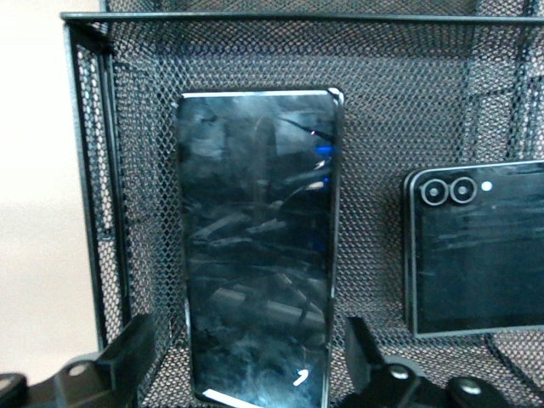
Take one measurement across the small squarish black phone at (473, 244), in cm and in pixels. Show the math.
Physical size ≈ 8.0 cm
Edge pixels: (473, 166), (474, 332)
Apparent size = √((474 − 473)² + (332 − 166)²) = 166 px
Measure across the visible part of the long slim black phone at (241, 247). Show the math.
Physical size ≈ 7.0 cm
Edge pixels: (184, 247), (335, 247)
Apparent size = 335 − 184 = 151 px
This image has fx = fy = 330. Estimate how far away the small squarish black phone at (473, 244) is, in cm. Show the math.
Depth = focal length × physical size / apparent size = 330 × 8.0 / 166 = 15.9 cm
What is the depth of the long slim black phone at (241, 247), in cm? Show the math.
Depth = focal length × physical size / apparent size = 330 × 7.0 / 151 = 15.3 cm
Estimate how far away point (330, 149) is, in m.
0.15
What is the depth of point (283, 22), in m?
0.13
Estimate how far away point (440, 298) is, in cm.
15.6
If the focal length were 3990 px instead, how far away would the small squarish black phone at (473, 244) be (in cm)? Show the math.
Depth = focal length × physical size / apparent size = 3990 × 8.0 / 166 = 192.3 cm
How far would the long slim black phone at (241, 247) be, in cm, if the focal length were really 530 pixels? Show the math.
Depth = focal length × physical size / apparent size = 530 × 7.0 / 151 = 24.6 cm
